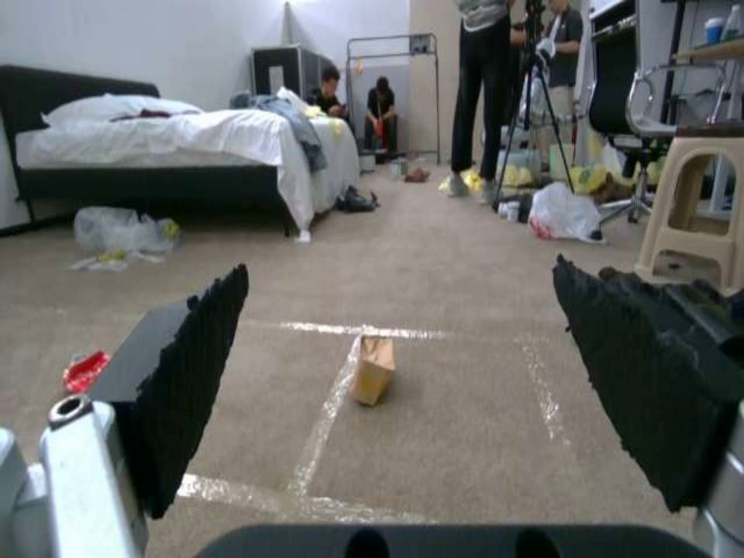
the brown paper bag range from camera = 35.8 inches
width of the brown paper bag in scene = 3.7 inches
